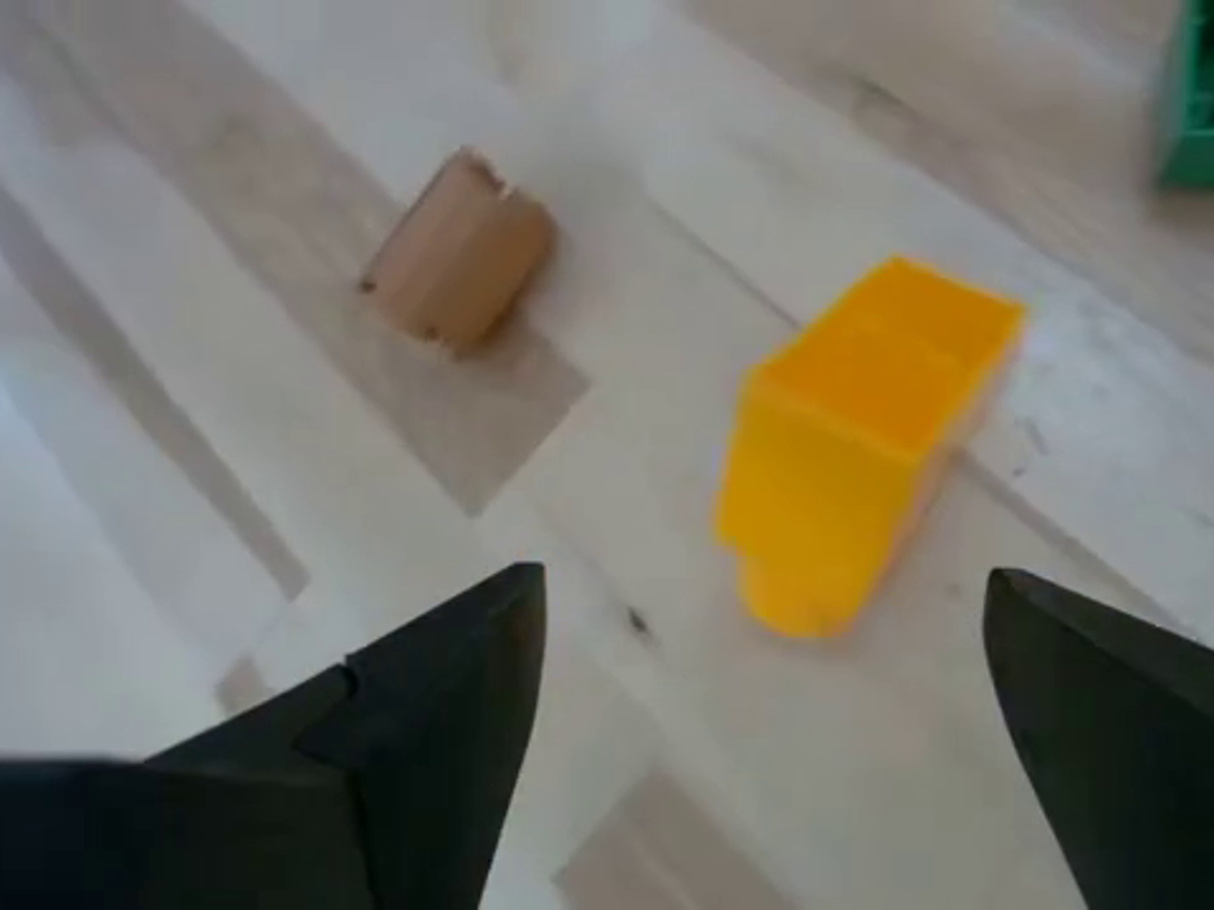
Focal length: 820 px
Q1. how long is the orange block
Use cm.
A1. 7.9

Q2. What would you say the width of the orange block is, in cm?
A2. 3.5

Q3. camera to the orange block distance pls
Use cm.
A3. 13.6

